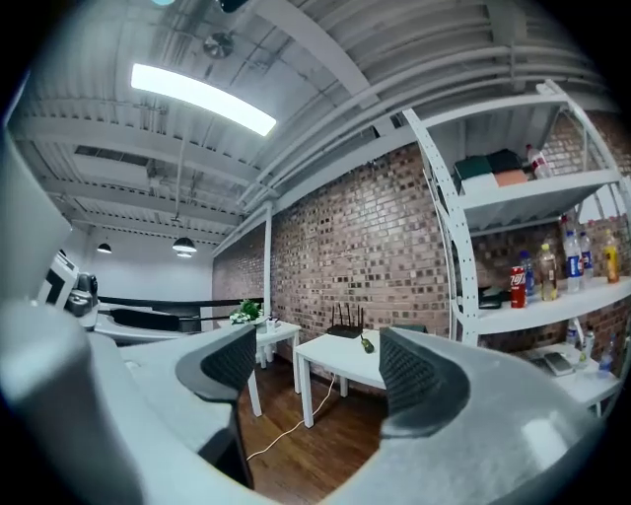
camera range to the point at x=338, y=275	1.5 meters
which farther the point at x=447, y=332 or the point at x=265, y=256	the point at x=265, y=256
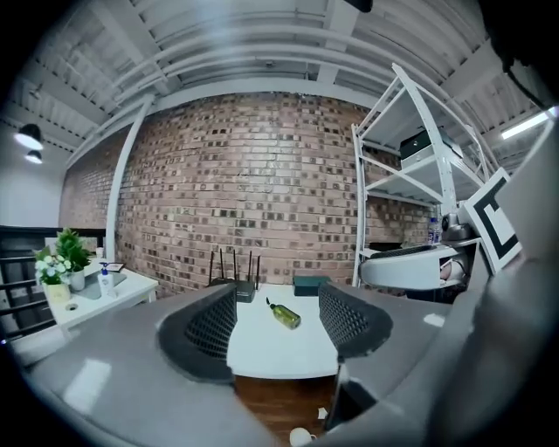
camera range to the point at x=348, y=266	0.8 meters
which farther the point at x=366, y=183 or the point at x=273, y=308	the point at x=366, y=183
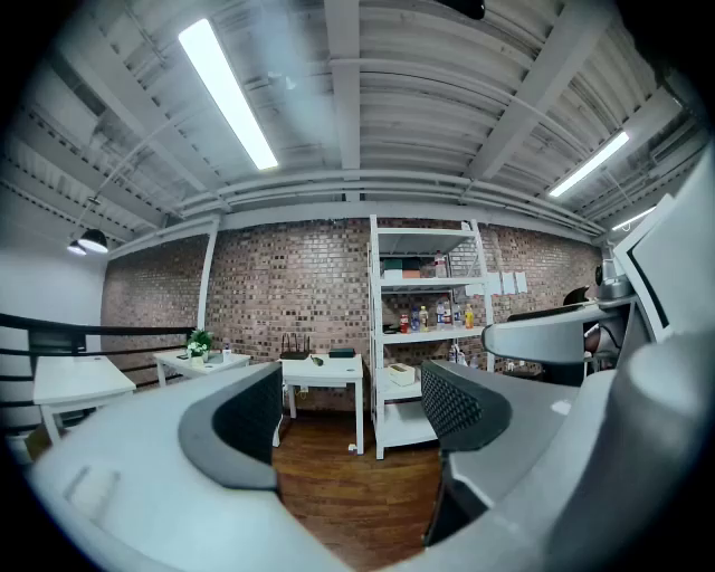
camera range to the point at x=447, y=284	1.3 meters
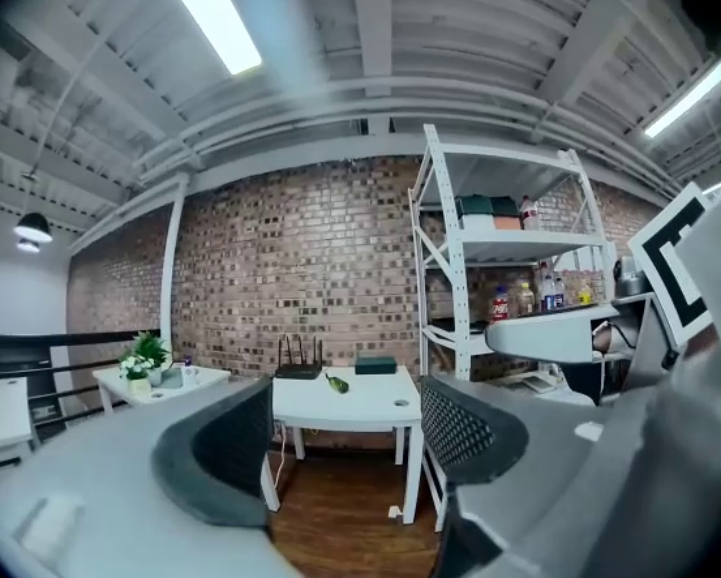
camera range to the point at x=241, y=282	1.4 meters
